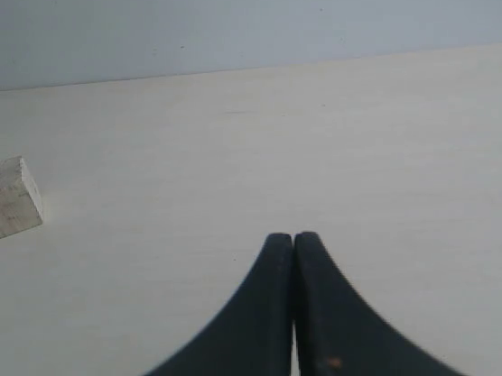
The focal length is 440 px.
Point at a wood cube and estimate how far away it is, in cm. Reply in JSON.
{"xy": [18, 197], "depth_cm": 39.8}
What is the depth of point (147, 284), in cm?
34.7
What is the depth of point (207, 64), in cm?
69.4
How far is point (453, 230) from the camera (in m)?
0.369
